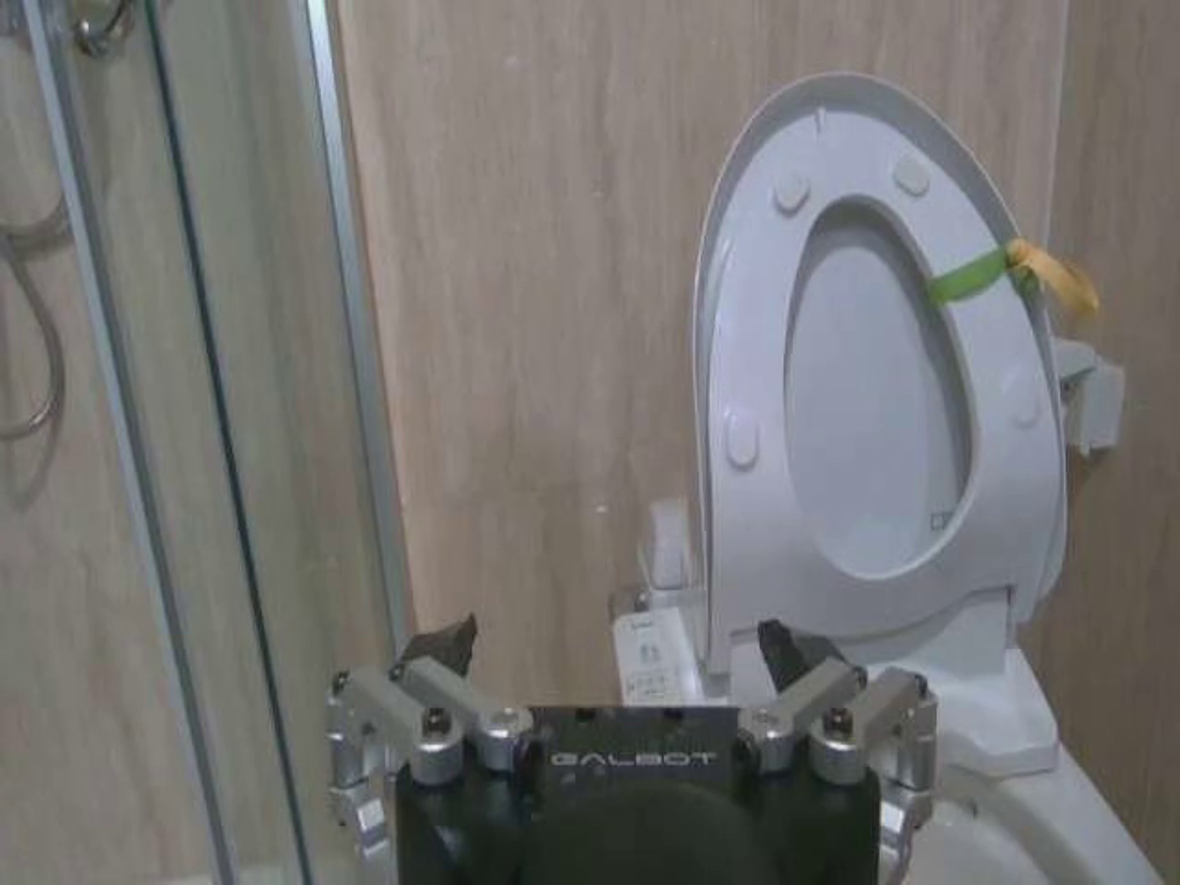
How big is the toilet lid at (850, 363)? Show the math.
True span ≈ 37.1 cm
Edge pixels: (696, 374), (1049, 350)
Span in the image = sqrt((1049 - 696)^2 + (374 - 350)^2) = 354 px
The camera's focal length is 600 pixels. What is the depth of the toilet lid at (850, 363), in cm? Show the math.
Distance = focal length * true span / span in the image = 600 * 37.1 / 354 = 62.9 cm
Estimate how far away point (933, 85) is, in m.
0.905
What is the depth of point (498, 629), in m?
1.003
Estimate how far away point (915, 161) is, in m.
0.634
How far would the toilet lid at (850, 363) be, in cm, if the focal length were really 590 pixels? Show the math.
Distance = focal length * true span / span in the image = 590 * 37.1 / 354 = 61.8 cm
